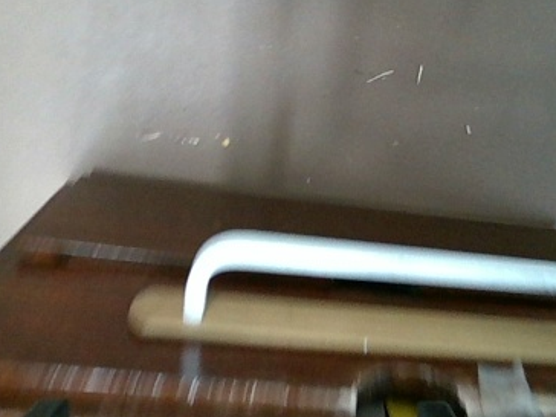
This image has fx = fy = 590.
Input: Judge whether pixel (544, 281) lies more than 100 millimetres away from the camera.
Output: yes
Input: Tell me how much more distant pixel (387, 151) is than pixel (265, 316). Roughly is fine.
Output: ~147 millimetres
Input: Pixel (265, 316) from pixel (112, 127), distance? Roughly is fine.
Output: ~188 millimetres
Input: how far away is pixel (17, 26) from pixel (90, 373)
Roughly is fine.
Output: ~232 millimetres
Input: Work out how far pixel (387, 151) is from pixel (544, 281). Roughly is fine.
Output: ~161 millimetres
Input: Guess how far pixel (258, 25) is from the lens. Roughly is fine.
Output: ~339 millimetres
